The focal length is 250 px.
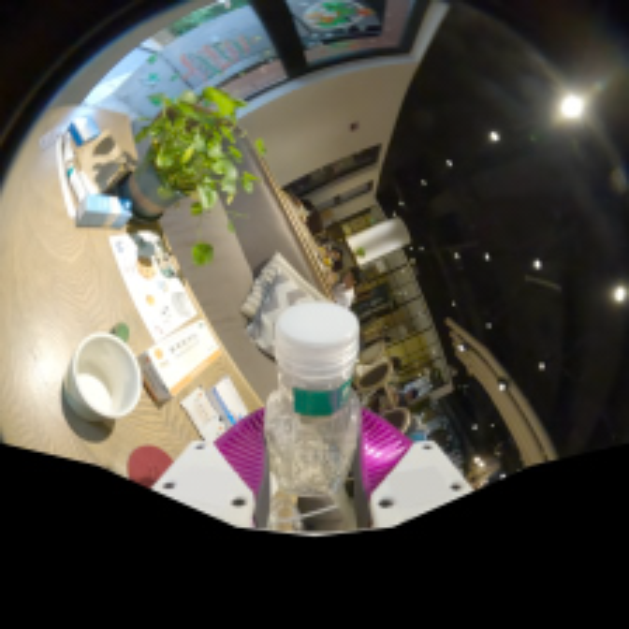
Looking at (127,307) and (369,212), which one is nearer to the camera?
(127,307)

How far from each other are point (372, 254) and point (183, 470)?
5.24 metres

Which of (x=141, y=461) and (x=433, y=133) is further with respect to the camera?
(x=433, y=133)

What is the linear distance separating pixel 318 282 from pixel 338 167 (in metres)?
3.39

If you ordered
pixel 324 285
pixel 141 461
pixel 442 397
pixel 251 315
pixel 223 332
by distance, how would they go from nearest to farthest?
pixel 141 461
pixel 223 332
pixel 251 315
pixel 324 285
pixel 442 397

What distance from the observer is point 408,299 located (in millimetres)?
5671

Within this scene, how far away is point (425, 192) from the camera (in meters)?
3.64

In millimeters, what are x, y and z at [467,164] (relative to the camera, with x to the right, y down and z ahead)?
(1880, -1840, 2131)

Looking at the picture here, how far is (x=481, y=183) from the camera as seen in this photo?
2139 mm

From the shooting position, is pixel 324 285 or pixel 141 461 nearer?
pixel 141 461

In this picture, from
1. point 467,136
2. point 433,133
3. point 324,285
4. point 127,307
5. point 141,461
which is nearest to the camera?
point 141,461

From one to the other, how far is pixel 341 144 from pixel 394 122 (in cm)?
78.8

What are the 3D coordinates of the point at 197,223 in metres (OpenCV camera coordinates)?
(-0.534, -0.413, 0.977)

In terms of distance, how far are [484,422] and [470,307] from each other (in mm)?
2938

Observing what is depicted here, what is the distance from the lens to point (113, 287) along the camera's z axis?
0.29 metres

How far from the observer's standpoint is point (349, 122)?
6.427ft

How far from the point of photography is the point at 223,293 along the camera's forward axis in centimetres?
100.5

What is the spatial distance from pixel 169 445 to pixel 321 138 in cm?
281.2

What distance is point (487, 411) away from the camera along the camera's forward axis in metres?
4.26

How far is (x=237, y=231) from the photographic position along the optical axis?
4.292 ft

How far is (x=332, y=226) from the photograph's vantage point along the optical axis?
14.852 feet

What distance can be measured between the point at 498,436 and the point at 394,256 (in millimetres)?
5066

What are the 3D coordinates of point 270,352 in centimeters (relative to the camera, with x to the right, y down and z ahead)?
(-20.6, 18.2, 113.4)
